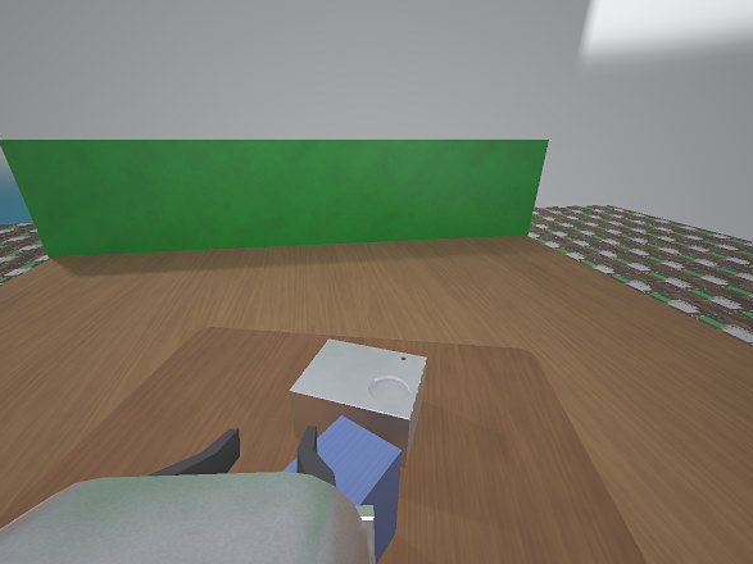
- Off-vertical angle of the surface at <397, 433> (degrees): 0
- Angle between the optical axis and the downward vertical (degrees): 66
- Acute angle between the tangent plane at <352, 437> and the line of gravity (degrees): 90
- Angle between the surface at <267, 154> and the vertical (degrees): 0
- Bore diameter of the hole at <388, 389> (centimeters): 3.4
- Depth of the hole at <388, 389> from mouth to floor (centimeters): 0.3
